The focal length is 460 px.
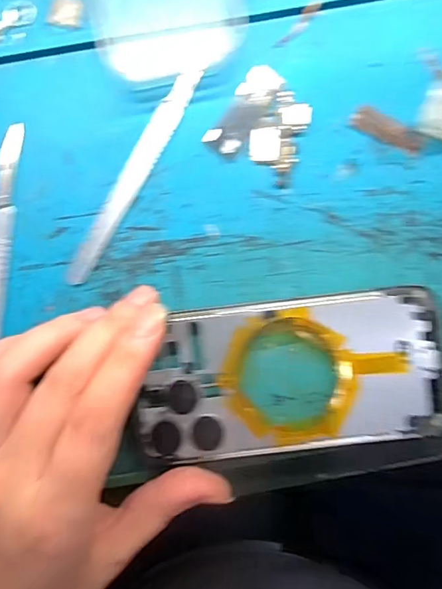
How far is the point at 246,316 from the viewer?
21.8 centimetres

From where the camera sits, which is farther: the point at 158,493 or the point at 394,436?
the point at 394,436

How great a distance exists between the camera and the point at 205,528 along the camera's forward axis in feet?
1.527

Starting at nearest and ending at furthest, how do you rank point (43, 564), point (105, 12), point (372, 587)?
1. point (43, 564)
2. point (105, 12)
3. point (372, 587)

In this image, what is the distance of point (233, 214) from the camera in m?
0.225

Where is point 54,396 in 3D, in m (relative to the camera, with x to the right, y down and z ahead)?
(-0.064, 0.039, 0.174)

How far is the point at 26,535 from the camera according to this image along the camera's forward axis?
164 mm

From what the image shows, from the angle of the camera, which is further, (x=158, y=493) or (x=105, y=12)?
(x=105, y=12)

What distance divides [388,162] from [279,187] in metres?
0.053

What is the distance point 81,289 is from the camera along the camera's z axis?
0.719 ft

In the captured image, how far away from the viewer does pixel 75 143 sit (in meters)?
0.219

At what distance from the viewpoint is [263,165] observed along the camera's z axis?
0.737ft

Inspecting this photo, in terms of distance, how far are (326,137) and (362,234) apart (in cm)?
4.9

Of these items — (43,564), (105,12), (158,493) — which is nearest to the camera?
(43,564)

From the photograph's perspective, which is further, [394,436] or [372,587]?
[372,587]

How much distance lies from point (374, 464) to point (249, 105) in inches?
7.29

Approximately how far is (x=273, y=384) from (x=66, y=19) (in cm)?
19.8

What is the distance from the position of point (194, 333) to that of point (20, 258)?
90 millimetres

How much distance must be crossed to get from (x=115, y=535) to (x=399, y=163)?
21.3 cm

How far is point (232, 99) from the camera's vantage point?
0.222m

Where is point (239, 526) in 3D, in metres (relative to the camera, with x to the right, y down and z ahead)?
(0.019, 0.236, 0.468)

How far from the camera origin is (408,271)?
0.230 m

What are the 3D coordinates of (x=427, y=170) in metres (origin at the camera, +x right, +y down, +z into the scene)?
(0.098, -0.059, 0.230)
